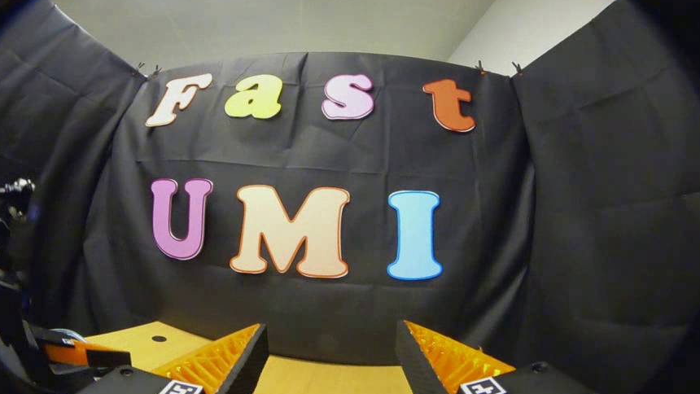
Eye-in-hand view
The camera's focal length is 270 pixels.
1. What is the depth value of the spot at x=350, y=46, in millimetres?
2716 mm.
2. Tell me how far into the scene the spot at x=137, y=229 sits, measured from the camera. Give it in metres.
0.793 m.
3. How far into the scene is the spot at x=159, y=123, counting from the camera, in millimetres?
960 mm.
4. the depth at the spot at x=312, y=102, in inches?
40.0 in.
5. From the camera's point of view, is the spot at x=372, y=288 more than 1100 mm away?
Nope.
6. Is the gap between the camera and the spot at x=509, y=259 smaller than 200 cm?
Yep.
